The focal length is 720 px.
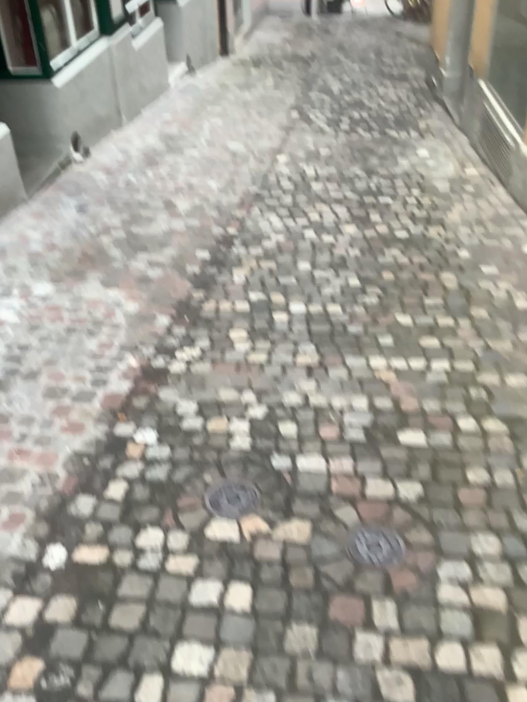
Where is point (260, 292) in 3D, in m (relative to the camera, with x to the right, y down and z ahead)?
(-0.01, -0.30, 3.68)

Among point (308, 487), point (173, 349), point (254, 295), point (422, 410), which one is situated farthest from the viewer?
point (254, 295)

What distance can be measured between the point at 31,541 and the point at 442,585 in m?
1.22

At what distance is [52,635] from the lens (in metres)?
1.91

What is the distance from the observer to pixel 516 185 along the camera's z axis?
4739 millimetres

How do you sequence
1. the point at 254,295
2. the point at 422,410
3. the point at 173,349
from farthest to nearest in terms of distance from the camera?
the point at 254,295, the point at 173,349, the point at 422,410

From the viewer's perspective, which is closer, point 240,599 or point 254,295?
point 240,599

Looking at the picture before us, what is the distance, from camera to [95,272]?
390 cm

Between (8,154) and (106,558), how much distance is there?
3.28 m

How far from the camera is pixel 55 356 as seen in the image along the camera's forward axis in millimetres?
3096

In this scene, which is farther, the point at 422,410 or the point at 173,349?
the point at 173,349

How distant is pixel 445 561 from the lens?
2.12 metres

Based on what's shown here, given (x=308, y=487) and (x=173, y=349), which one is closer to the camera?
(x=308, y=487)

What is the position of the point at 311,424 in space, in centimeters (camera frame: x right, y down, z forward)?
(18, 27, 270)

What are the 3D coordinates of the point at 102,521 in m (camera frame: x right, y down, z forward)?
(-0.51, 0.54, 2.27)

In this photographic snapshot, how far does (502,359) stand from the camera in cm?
313

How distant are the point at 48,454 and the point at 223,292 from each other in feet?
4.73

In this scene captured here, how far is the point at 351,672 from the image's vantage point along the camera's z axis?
1.76 m

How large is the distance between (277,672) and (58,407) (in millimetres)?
1421

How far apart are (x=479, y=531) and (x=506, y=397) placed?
807mm

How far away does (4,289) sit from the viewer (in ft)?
11.8

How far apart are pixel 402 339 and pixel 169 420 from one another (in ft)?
3.81

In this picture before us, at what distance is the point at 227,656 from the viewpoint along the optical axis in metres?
1.80
